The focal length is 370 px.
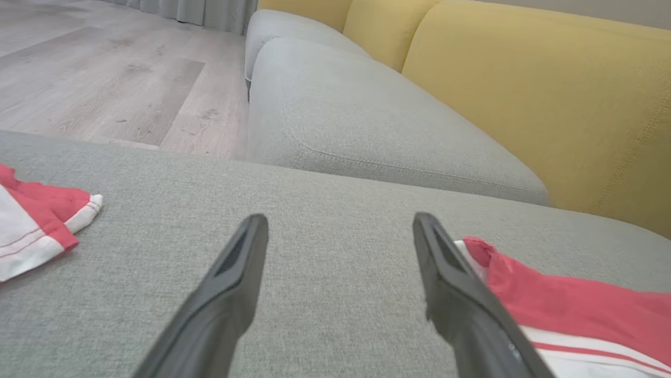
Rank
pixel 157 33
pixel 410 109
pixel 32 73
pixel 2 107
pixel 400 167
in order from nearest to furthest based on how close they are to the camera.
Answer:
1. pixel 400 167
2. pixel 410 109
3. pixel 2 107
4. pixel 32 73
5. pixel 157 33

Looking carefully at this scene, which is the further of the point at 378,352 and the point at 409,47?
the point at 409,47

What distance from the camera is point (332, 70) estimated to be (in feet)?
3.18

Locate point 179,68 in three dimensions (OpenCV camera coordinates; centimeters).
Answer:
(-81.0, -62.9, 191.8)

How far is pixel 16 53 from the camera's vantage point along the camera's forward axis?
1505 millimetres

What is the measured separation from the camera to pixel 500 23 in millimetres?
1056

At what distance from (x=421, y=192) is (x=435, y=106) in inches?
23.09

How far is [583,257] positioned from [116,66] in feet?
6.40

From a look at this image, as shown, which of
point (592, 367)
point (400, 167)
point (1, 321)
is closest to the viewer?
point (1, 321)

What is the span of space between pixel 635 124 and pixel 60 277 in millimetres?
840

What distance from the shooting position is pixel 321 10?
257.2 centimetres

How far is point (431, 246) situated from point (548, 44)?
0.98m

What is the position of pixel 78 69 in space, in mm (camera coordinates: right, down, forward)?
(-1080, -506, 1532)

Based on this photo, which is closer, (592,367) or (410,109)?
(592,367)

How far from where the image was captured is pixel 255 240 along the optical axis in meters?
0.09

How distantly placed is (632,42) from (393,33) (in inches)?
45.96

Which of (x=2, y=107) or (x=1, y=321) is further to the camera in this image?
(x=2, y=107)

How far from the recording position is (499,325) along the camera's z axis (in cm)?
7.0

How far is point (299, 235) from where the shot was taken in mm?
273

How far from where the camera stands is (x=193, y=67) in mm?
2014

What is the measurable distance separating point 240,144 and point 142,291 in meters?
1.16

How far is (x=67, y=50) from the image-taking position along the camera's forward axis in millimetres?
1714

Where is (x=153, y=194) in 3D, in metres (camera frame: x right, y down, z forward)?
(-0.137, 0.004, 0.276)
